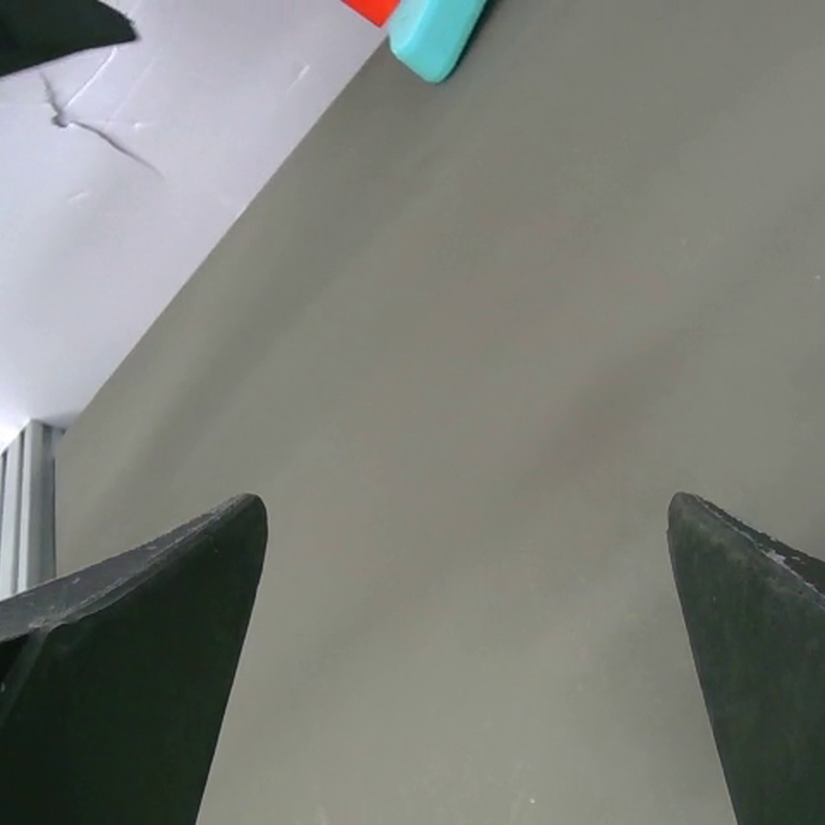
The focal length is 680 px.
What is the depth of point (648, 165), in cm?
27.4
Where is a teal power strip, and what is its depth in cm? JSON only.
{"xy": [427, 30], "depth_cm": 37.2}
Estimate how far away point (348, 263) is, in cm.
38.4
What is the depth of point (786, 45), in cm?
25.4
